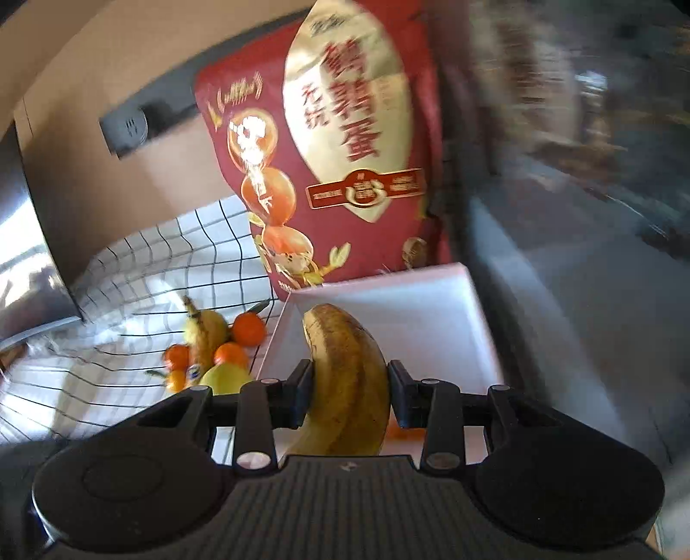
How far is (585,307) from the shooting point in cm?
14.6

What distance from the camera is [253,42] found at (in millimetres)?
266

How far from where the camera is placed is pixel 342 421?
103mm

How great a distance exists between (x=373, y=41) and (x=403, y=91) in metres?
0.06

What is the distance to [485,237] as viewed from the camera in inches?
12.01

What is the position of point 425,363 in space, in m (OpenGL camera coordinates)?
(0.076, -0.072, -0.310)

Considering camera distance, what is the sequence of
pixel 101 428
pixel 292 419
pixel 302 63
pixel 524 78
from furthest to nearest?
1. pixel 101 428
2. pixel 302 63
3. pixel 524 78
4. pixel 292 419

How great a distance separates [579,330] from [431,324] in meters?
0.21

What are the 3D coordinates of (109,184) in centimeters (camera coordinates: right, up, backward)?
(-43.0, 19.1, -43.4)

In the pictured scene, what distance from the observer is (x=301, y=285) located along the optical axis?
0.40 metres

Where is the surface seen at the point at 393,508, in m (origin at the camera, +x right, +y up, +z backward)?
(0.007, -0.036, -0.044)

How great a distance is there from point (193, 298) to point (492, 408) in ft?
1.59

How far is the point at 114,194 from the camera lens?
445 millimetres

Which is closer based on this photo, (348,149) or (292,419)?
(292,419)

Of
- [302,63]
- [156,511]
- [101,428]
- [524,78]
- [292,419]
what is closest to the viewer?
[156,511]

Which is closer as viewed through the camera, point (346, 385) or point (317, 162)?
point (346, 385)

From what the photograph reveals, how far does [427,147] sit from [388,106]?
55 mm

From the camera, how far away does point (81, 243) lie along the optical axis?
49.9 centimetres

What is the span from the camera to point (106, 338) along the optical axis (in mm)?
505

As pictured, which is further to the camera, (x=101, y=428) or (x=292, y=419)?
(x=101, y=428)

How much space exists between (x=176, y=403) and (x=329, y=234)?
286mm

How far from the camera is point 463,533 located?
3.8cm

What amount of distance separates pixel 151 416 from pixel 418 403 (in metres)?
0.08
